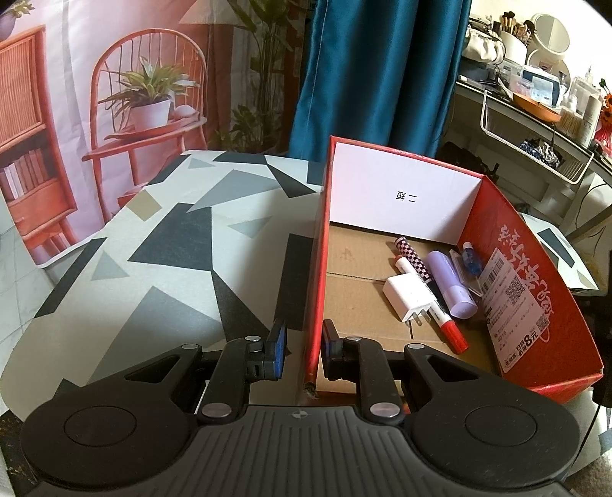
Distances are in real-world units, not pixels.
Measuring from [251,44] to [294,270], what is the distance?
1.015 meters

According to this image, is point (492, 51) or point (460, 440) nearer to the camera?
point (460, 440)

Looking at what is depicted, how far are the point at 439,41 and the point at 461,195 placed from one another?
1.226 feet

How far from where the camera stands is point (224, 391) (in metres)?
0.066

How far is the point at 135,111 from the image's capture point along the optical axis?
680 mm

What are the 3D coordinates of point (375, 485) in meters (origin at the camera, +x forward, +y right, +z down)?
(0.037, 0.012, 0.040)

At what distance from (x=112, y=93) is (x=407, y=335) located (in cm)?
91.5

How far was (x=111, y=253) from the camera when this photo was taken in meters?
0.283

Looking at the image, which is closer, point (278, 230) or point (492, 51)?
point (278, 230)

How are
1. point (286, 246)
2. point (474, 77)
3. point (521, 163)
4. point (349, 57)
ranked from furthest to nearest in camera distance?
1. point (521, 163)
2. point (474, 77)
3. point (349, 57)
4. point (286, 246)

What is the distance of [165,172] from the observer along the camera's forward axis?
455 millimetres

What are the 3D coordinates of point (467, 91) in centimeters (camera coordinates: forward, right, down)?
(55.7, 41.8, -43.2)

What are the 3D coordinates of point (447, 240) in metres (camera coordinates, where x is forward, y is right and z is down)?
(0.375, 0.203, -0.026)

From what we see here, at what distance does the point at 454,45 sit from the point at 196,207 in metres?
0.690

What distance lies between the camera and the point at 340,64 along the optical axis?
450mm

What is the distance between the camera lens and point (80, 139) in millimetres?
570

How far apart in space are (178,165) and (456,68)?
682mm

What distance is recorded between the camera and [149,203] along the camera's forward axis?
37.3cm

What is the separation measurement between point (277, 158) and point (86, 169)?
2.005 ft

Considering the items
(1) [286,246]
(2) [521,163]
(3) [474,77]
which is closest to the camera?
(1) [286,246]

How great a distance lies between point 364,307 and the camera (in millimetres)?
285

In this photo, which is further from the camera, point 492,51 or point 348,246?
point 492,51

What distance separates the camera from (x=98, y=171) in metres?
0.681
